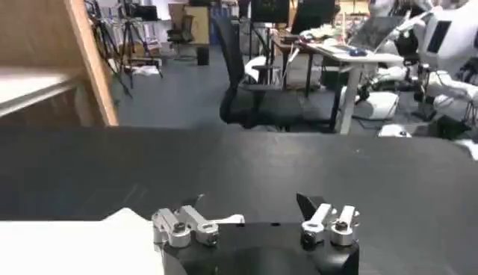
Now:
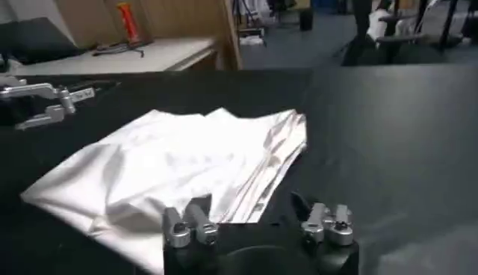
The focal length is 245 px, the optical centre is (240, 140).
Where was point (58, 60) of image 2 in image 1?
out of view
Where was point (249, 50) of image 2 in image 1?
[145, 80]
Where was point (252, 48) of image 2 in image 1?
[148, 79]
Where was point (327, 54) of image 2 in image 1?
[220, 90]
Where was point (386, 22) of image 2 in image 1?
[258, 69]
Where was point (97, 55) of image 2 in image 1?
out of view
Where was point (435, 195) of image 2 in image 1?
out of view
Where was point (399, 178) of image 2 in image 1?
out of view
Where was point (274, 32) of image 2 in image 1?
[172, 64]
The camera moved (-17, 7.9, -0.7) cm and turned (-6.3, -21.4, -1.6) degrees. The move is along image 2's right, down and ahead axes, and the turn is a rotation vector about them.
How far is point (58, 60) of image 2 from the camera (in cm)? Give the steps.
Match in image 1: out of view, so can't triangulate
Depth ≈ 141.6 cm
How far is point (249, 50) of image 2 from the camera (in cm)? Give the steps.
Match in image 1: (145, 80)
Lens distortion: small
Corrected for the turn = (145, 80) rotated by (6.3, 21.4, 1.6) degrees = (242, 54)
Disparity in x = 242 - 249 = -7 px, too small to triangulate
Depth ≈ 437.0 cm
